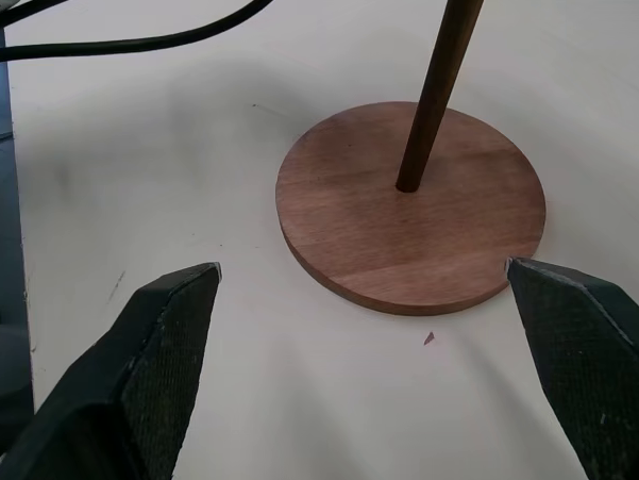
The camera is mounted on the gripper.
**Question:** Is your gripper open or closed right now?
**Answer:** My gripper is open, with its two fingers well apart.

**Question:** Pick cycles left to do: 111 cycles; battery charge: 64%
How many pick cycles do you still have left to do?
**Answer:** I have 111 pick cycles left to do.

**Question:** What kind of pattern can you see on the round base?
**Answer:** Wood grain

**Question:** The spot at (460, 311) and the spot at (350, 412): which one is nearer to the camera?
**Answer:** The spot at (350, 412).

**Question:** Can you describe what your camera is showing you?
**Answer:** I'm looking down at a white surface with a few marks on it, where a round brown wooden base holds an upright dark rod. A black cable crosses the upper left corner. My two dark gripper fingers come in from the lower left and right.

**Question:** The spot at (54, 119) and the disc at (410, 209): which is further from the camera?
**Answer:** The spot at (54, 119).

